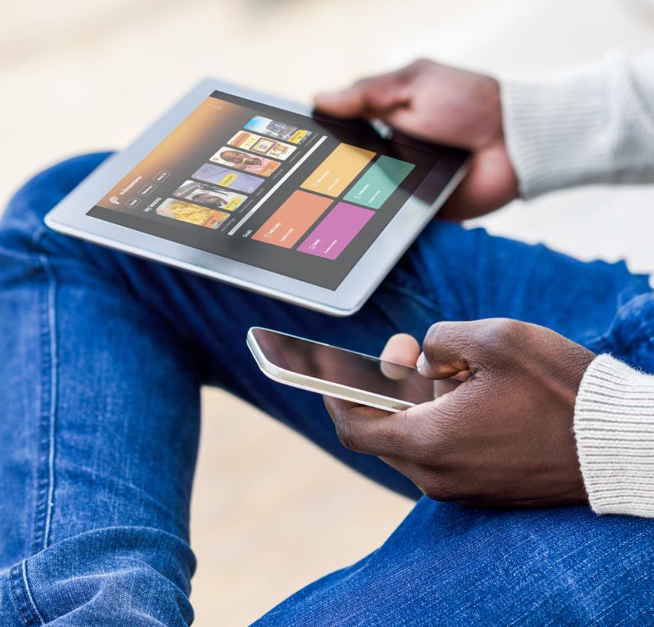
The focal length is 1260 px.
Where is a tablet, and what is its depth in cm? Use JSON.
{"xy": [266, 196], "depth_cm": 70.4}
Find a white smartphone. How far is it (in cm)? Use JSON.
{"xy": [340, 372], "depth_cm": 63.1}
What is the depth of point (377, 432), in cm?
61.0
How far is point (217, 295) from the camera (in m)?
0.724
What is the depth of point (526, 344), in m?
0.599
